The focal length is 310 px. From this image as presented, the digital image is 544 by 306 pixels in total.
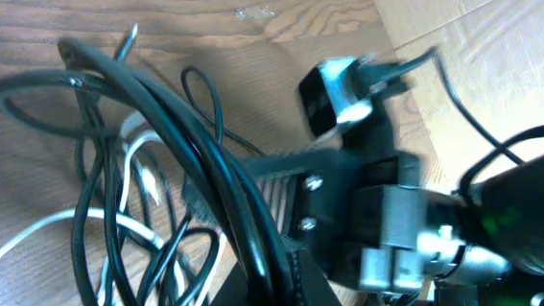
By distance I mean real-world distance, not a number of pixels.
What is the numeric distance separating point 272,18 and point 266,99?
0.147 m

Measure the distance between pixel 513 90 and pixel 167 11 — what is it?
78.2cm

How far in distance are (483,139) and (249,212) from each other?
0.902m

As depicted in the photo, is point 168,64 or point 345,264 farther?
point 168,64

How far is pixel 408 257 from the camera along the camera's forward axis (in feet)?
0.399

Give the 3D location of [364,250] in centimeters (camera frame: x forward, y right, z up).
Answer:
(12.3, 3.7, -3.9)

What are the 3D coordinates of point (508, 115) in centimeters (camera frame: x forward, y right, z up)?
(73.8, 57.6, 9.1)

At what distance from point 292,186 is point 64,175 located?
17.4 centimetres

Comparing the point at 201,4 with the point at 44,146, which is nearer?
the point at 44,146

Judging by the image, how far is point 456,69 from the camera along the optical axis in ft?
2.519

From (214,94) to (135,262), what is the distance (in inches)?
7.36

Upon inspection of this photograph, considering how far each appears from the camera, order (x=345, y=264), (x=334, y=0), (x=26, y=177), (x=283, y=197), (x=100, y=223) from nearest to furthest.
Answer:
(x=345, y=264)
(x=283, y=197)
(x=26, y=177)
(x=100, y=223)
(x=334, y=0)

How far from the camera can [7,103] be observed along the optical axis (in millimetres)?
214

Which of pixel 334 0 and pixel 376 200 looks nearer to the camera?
pixel 376 200

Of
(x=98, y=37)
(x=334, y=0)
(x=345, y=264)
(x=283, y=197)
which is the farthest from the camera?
(x=334, y=0)

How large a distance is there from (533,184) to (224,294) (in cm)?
15.2

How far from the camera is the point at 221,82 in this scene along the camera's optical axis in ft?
1.177

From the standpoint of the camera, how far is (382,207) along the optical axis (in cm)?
13.1

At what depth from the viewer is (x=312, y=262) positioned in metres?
0.080

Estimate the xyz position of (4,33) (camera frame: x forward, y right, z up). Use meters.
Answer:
(0.225, -0.190, 0.085)

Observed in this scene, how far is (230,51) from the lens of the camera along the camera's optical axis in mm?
385

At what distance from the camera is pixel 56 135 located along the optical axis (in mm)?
229

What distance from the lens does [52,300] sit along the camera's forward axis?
201 millimetres
